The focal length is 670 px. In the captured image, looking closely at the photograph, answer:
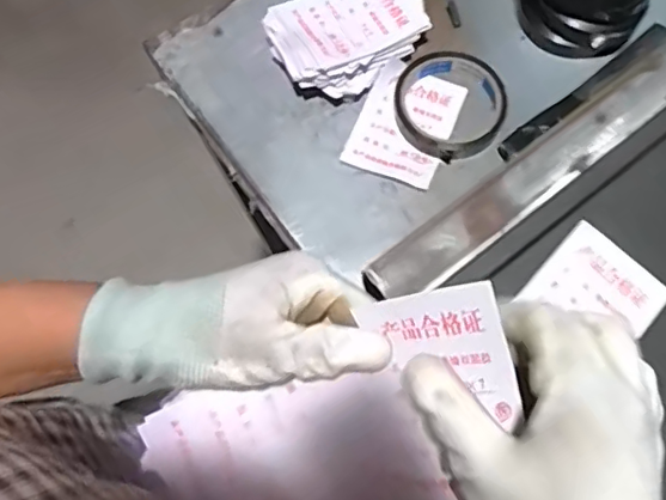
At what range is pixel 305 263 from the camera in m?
0.351

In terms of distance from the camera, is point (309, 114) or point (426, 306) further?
point (309, 114)

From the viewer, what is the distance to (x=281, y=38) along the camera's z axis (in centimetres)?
55.2

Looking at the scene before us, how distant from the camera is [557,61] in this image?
56.4 centimetres

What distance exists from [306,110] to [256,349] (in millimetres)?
284

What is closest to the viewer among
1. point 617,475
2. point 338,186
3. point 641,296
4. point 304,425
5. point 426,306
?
point 617,475

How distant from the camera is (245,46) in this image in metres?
0.586

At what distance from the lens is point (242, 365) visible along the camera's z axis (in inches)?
13.13

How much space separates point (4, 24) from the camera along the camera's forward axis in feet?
5.679

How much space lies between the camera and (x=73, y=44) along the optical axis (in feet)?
5.618

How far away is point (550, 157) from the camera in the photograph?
0.453m

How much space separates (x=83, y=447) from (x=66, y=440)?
1.3 cm

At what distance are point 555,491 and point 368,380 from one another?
0.389 ft

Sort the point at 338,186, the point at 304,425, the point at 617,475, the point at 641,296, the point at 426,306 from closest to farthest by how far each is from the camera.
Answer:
1. the point at 617,475
2. the point at 426,306
3. the point at 304,425
4. the point at 641,296
5. the point at 338,186

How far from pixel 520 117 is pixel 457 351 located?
28.7 cm

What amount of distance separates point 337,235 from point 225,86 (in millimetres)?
169

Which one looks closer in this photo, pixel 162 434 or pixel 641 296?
pixel 162 434

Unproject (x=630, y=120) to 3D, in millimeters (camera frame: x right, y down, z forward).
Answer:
(219, -94, 460)

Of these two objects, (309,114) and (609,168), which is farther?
(309,114)

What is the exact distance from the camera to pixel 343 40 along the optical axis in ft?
1.791

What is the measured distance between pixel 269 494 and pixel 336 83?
1.044ft

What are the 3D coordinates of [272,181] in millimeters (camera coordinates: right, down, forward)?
(-47, -57, 553)

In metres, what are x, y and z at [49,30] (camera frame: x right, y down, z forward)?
(-0.686, -0.544, 1.704)
